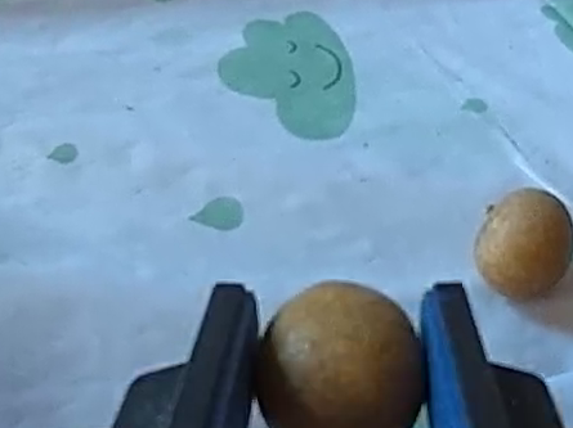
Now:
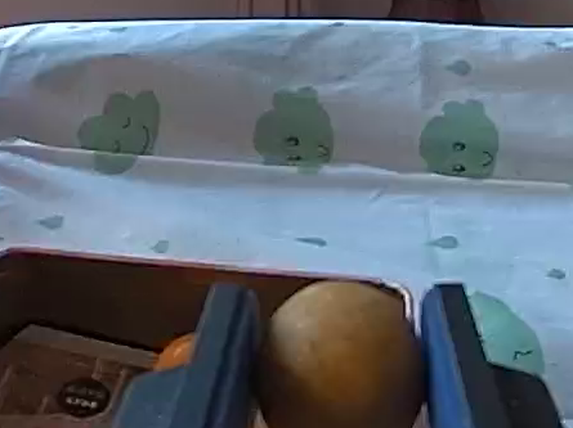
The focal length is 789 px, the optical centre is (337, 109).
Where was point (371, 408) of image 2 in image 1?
on the gripper
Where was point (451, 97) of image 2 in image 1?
out of view
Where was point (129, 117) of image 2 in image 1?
out of view
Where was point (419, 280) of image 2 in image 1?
out of view
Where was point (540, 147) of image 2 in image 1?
out of view
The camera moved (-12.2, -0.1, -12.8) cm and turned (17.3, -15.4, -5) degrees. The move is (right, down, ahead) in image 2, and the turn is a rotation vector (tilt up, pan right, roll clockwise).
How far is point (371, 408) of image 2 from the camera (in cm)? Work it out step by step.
Match in image 1: it moves with the camera, so can't triangulate
Depth by eye ≈ 10.3 cm
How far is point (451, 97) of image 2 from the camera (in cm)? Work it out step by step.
Match in image 1: out of view, so can't triangulate
Depth by eye ≈ 44.5 cm
